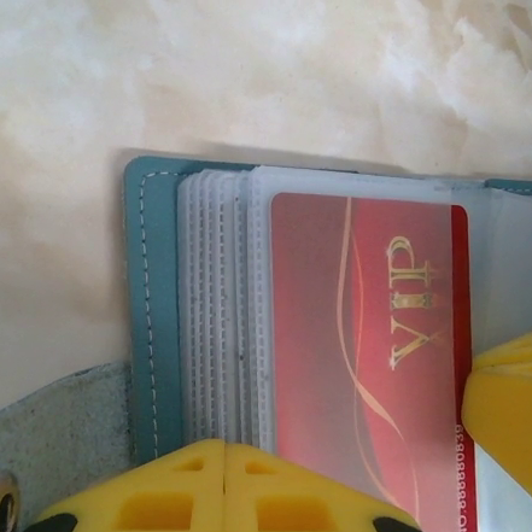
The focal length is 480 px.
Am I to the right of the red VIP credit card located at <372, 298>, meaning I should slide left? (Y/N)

N

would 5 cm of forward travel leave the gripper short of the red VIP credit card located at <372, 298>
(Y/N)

N

